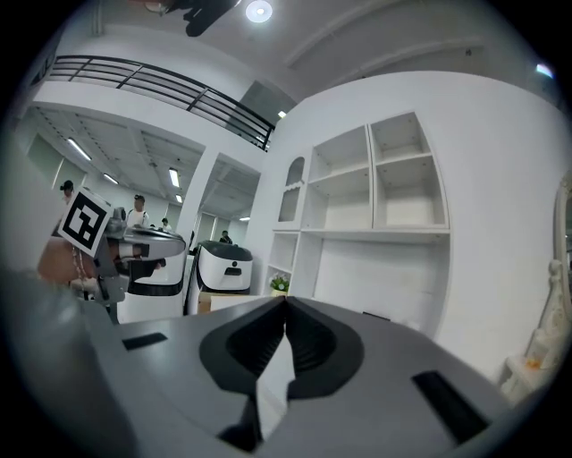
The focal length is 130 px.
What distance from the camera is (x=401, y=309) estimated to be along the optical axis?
19.02 inches

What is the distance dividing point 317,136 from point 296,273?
4.684 feet

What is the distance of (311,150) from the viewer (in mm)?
887

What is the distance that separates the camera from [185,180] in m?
3.25

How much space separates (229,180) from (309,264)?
3.06 m

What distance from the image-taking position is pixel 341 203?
2.961 feet

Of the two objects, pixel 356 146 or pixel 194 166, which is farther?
pixel 194 166

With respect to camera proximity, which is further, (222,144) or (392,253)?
(222,144)

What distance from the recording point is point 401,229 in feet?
1.32

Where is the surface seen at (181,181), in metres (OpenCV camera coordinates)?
(-3.217, -1.484, 3.336)

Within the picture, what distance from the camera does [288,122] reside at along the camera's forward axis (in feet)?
6.69

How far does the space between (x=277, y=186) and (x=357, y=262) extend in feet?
4.27

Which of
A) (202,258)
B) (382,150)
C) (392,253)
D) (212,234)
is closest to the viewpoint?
(392,253)

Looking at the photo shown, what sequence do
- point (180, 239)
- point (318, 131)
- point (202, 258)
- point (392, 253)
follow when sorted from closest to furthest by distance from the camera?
point (392, 253) → point (180, 239) → point (202, 258) → point (318, 131)

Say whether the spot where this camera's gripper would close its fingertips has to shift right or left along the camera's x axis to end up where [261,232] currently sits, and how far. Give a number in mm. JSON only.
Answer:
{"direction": "left", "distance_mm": 327}

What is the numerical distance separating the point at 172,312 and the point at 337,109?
257.7cm

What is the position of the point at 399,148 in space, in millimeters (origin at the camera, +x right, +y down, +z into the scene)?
(718, -524, 644)

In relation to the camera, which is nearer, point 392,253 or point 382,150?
point 392,253

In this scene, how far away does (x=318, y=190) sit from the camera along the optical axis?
910 millimetres

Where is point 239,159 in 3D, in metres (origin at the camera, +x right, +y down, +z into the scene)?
(-0.787, -1.134, 1.956)

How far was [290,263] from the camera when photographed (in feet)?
3.64

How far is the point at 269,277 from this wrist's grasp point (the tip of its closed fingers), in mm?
908

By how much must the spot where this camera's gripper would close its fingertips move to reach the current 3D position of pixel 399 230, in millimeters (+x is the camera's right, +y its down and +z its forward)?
(414, -52, 301)

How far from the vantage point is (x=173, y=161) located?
2.35 metres

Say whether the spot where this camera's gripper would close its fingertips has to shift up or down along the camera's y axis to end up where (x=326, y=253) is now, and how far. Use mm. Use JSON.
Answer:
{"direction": "down", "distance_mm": 111}

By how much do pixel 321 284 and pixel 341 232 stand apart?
45.3cm

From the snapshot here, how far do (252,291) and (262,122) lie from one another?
3238 mm
